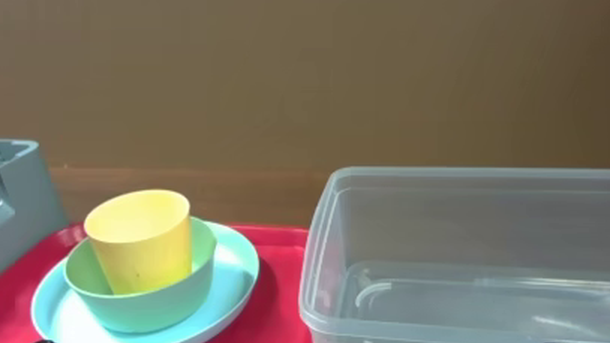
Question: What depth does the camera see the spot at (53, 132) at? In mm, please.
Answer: Roughly 691 millimeters.

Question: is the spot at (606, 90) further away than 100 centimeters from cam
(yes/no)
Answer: No.

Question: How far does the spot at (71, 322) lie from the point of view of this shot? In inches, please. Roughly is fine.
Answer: Roughly 15 inches.

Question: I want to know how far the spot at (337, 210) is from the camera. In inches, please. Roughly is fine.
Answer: Roughly 14 inches.

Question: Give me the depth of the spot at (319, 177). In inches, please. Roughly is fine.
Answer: Roughly 24 inches.

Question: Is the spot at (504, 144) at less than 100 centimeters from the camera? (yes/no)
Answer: Yes.

